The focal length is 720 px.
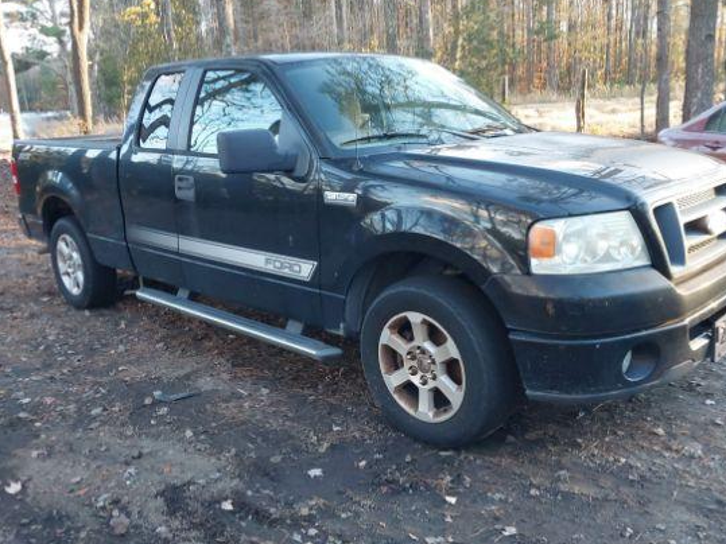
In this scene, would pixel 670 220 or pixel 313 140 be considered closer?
pixel 670 220

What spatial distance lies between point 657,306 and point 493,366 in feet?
2.39

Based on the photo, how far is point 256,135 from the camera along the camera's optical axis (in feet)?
11.9

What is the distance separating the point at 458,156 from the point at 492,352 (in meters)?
0.99

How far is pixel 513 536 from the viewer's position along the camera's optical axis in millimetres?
2858

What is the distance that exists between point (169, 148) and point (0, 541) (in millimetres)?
2608

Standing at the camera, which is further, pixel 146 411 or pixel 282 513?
pixel 146 411

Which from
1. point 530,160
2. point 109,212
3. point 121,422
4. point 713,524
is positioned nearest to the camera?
point 713,524

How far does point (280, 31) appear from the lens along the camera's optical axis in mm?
39616

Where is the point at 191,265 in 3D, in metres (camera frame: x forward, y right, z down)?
(4.71, -1.12, -0.04)

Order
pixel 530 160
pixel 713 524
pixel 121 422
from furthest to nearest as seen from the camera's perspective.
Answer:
1. pixel 121 422
2. pixel 530 160
3. pixel 713 524

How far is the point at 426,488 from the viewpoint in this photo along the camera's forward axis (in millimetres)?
3221

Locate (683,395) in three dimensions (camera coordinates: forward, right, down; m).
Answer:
(4.03, 1.79, 0.69)

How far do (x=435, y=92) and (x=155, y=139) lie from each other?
192cm

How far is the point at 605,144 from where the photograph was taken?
154 inches

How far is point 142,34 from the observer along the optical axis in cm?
1932

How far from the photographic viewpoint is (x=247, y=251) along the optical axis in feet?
13.9

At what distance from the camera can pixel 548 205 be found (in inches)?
117

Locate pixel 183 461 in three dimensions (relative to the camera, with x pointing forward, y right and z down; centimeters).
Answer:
(356, -88, 93)

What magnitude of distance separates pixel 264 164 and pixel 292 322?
973mm

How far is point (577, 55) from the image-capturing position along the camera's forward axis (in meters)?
38.1

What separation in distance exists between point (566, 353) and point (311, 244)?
1486mm

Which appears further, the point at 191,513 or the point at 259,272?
the point at 259,272
